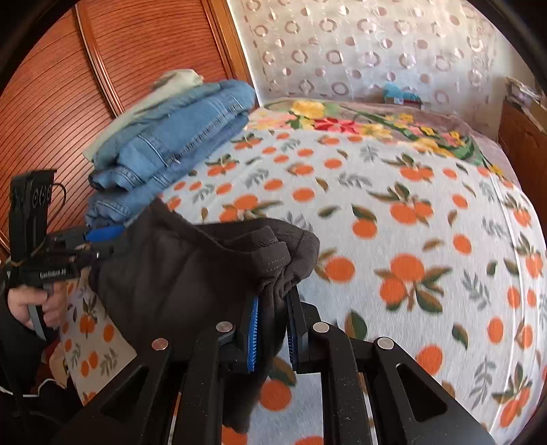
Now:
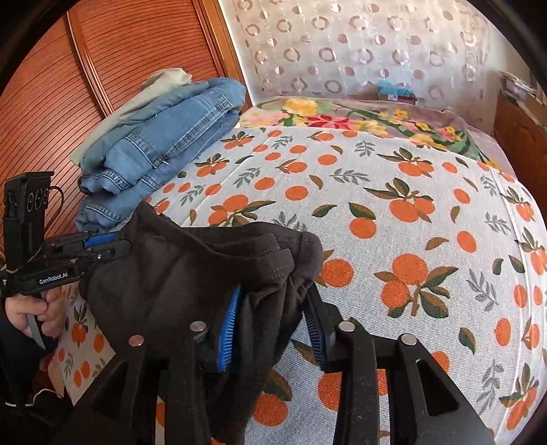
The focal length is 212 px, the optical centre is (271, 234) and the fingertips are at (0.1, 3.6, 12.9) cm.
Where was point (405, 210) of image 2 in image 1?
[405, 213]
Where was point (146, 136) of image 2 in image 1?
[159, 135]
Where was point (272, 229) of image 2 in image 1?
[275, 224]
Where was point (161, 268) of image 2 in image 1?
[173, 264]
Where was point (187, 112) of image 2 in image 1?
[199, 113]
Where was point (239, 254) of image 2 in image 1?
[244, 248]
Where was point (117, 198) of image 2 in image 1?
[129, 194]
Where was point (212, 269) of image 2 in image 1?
[218, 264]
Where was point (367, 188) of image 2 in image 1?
[369, 191]
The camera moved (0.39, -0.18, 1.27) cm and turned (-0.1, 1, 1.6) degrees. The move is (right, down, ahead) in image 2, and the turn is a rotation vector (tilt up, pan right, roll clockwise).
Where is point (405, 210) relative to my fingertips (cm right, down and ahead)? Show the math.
Same point in image 1: (405, 213)
Lens distortion: too large to triangulate
Estimated depth: about 15.2 cm
Right of the camera: about 11.3 cm
Down from the camera: about -2.0 cm
Offset = (right, down, depth) - fingertips = (11.3, -2.0, 15.2) - (0.1, 3.6, 12.9) = (11.2, -5.6, 2.3) cm
Is that point where the fingertips would close? no
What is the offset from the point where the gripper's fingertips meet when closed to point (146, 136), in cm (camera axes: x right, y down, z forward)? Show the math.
Same point in image 1: (159, 135)
Lens distortion: too large to triangulate
Estimated depth: about 21.8 cm
Right of the camera: about -16.3 cm
Down from the camera: about -12.8 cm
Offset = (right, down, depth) - fingertips = (-16.3, -12.8, 21.8) - (0.1, 3.6, 12.9) = (-16.4, -16.4, 8.9) cm
Is that point where the fingertips would close? no
